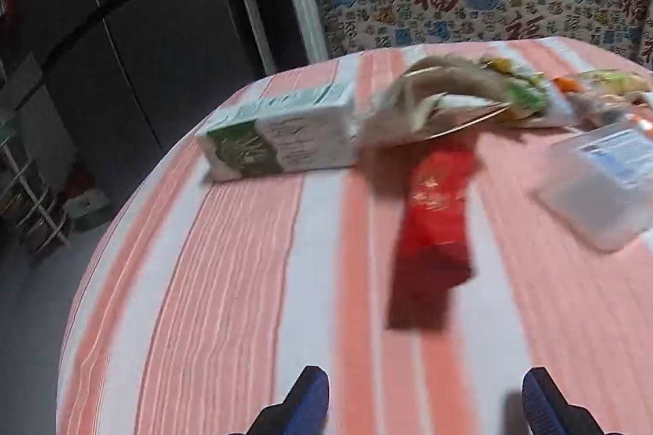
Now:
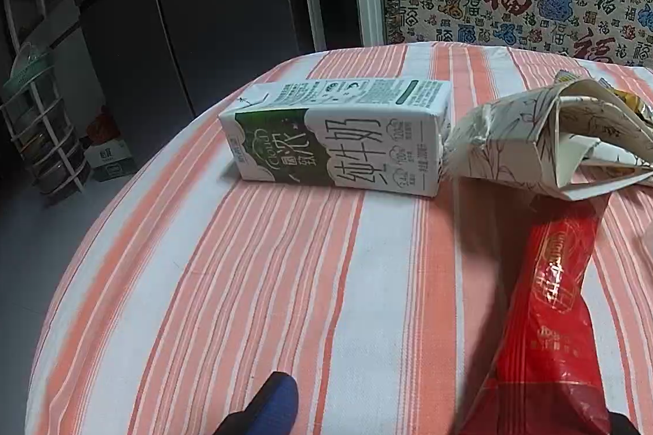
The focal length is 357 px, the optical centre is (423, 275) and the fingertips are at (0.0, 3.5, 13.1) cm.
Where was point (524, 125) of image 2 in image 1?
[391, 97]
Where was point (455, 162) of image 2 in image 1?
[360, 135]
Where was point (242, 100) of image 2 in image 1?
[210, 122]
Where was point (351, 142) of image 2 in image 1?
[289, 136]
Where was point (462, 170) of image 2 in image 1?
[366, 140]
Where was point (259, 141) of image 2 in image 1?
[226, 148]
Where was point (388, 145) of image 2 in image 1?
[315, 133]
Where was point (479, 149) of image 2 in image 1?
[372, 122]
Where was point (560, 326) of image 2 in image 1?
[438, 223]
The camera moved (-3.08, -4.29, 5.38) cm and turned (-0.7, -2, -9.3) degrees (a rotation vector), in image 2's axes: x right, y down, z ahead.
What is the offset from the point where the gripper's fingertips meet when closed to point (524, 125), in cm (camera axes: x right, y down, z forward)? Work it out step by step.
In image 1: (391, 97)
Lens distortion: too large to triangulate
Depth by eye ≈ 11.1 cm
Right of the camera ≈ 3.5 cm
Down from the camera ≈ -5.1 cm
From the fingertips = (right, down, depth) − fingertips = (3.5, -5.1, 11.1) − (0.0, 3.5, 13.1) = (3.5, -8.6, -2.0) cm
Between the fingers? no
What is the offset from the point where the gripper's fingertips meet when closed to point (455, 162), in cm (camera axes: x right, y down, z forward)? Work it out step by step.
In image 1: (360, 135)
Lens distortion: too large to triangulate
Depth by eye ≈ 14.7 cm
Right of the camera ≈ 1.4 cm
Down from the camera ≈ -4.8 cm
From the fingertips = (right, down, depth) − fingertips = (1.4, -4.8, 14.7) − (0.0, 3.5, 13.1) = (1.4, -8.3, 1.6) cm
Between the fingers? no
